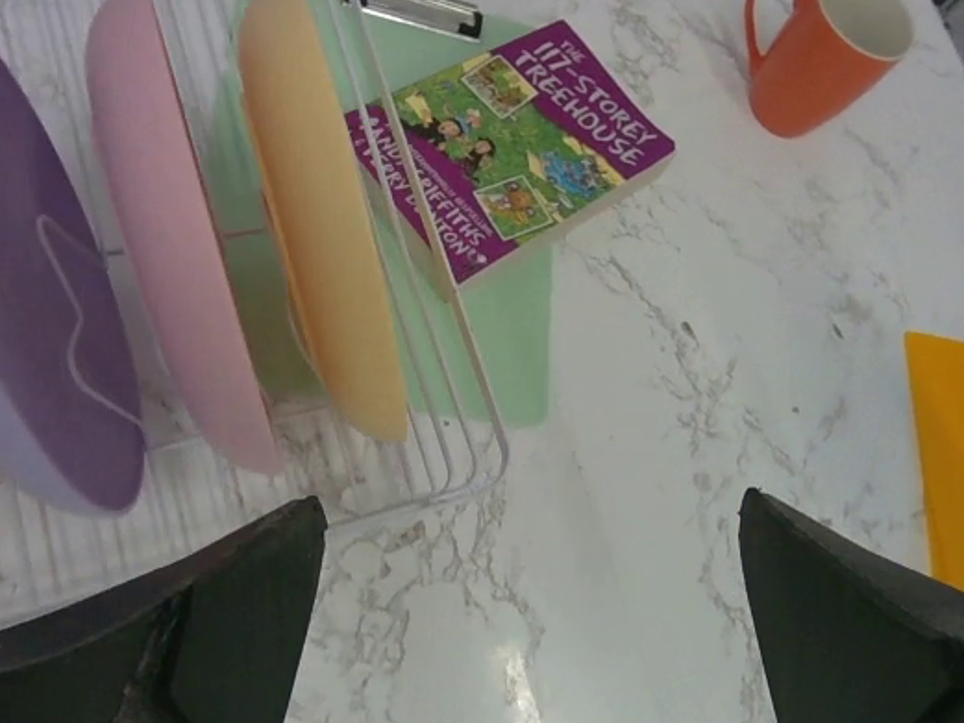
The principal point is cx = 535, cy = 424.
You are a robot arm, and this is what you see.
What is the vector from the point where the gripper's fingertips close together to the book? Camera axes: x forward, y right, z down. Unit: centimeters. Answer: (32.3, -0.3, -20.4)
